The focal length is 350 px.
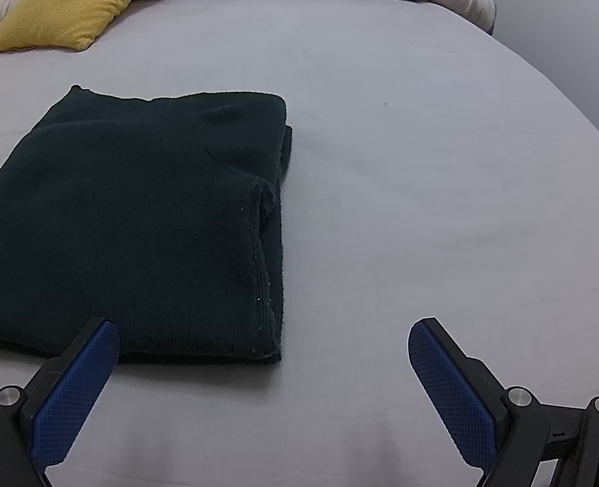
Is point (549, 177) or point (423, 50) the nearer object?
point (549, 177)

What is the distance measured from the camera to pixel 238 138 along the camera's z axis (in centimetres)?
26.6

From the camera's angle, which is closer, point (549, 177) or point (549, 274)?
point (549, 274)

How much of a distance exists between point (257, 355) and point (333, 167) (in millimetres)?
177

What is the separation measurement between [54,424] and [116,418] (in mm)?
110

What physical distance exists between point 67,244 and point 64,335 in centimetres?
6.0

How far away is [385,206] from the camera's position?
26.6 centimetres

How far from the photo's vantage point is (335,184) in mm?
278

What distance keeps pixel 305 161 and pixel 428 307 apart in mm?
156

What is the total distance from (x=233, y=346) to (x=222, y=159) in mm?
142

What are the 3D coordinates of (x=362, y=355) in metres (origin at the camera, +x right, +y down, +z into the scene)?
(0.037, 0.063, 0.192)

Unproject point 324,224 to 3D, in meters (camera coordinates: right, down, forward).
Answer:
(0.017, -0.013, 0.251)

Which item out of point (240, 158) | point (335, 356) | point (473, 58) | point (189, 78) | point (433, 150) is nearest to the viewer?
point (335, 356)

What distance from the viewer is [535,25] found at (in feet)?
3.274

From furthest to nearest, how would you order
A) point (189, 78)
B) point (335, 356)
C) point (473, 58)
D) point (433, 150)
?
point (473, 58)
point (189, 78)
point (433, 150)
point (335, 356)

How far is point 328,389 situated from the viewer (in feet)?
0.587

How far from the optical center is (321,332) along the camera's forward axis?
0.200 m

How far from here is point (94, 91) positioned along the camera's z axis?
0.370 meters

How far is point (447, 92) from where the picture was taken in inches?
15.23

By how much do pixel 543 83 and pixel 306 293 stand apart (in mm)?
543

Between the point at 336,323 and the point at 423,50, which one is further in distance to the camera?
the point at 423,50

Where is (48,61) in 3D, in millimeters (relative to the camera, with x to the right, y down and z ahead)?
(-445, -324, 452)

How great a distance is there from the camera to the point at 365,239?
9.61 inches
